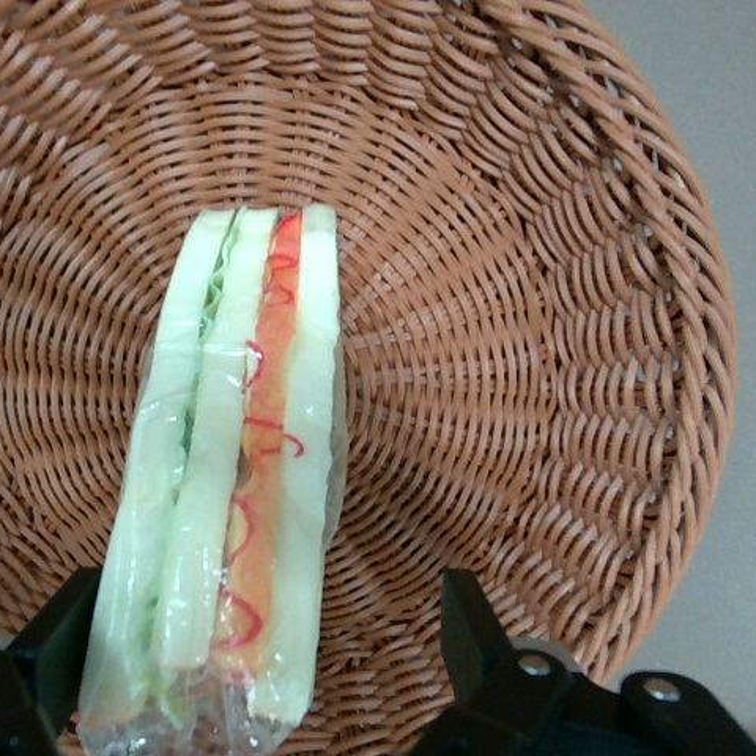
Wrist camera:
**Q: how far are the fingertips from the basket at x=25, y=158? Reply in plain English.**
Estimated at 170 millimetres.

